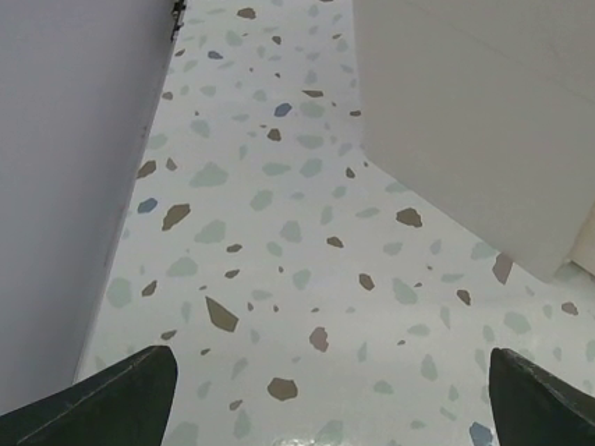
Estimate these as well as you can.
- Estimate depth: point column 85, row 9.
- Around 17.8 inches.
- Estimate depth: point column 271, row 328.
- Around 14.0 inches.
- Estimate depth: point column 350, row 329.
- Around 13.6 inches.
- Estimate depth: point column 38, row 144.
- Around 15.5 inches.
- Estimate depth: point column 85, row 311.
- Around 17.0 inches.
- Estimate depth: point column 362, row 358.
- Around 13.2 inches.
